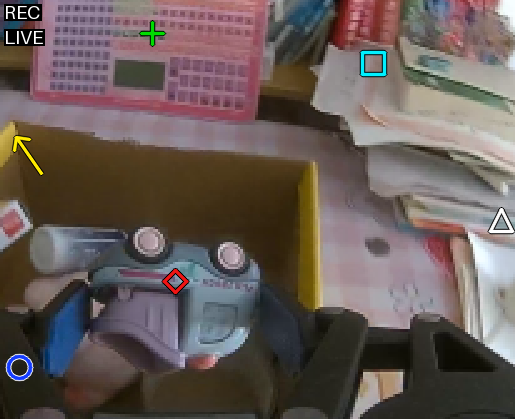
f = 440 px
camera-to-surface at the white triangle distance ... 0.426 m
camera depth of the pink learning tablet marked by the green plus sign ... 0.530 m
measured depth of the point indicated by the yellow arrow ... 0.310 m
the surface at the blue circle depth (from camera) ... 0.065 m
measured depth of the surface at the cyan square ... 0.548 m
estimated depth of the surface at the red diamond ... 0.127 m
